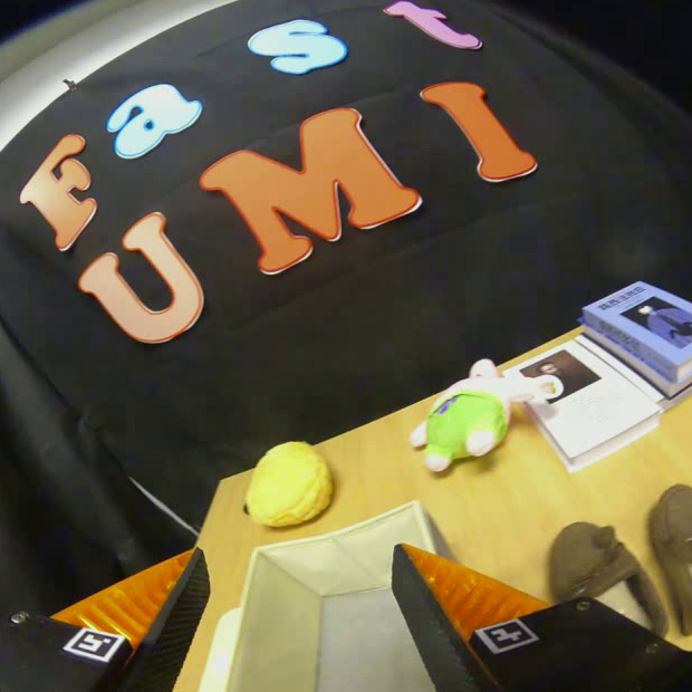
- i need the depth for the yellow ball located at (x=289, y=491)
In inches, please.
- approximately 22.8 inches
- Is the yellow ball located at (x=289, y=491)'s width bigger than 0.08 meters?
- yes
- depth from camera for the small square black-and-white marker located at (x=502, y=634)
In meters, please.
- approximately 0.064 meters
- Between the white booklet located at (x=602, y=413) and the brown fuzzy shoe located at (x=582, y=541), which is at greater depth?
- the white booklet
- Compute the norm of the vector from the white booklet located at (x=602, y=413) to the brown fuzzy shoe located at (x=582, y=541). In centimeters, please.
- approximately 21.6 centimeters
